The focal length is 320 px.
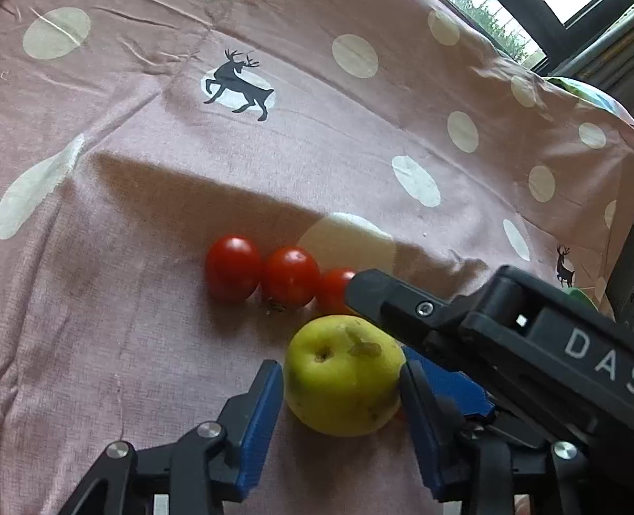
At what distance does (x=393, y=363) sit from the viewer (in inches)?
4.17

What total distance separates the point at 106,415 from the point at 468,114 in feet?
1.718

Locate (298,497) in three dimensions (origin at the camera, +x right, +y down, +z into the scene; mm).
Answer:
(-11, 104, 113)

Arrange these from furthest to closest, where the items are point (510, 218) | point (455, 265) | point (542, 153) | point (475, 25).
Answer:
point (475, 25)
point (542, 153)
point (510, 218)
point (455, 265)

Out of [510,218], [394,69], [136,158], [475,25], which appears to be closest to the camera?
[136,158]

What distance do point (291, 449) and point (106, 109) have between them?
23.6cm

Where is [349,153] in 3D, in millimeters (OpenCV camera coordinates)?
(26, -88, 262)

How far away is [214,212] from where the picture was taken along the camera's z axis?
152 mm

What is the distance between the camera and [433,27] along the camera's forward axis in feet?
1.193

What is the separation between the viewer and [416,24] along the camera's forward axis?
1.166ft

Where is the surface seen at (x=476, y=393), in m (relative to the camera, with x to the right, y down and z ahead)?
(0.072, 0.061, 0.124)

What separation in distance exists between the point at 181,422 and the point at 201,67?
256mm

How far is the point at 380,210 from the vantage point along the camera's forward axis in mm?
228

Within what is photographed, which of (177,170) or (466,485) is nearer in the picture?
(466,485)

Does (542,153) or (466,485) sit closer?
(466,485)

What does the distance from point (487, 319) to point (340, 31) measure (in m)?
0.395

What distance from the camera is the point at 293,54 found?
0.953 feet

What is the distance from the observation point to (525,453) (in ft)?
0.188

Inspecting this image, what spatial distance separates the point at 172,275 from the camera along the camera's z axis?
0.141 metres

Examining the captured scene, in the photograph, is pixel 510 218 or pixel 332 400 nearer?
pixel 332 400

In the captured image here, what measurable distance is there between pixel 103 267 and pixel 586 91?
2.871ft

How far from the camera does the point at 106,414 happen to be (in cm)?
9.5

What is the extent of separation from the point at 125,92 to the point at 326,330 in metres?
0.221
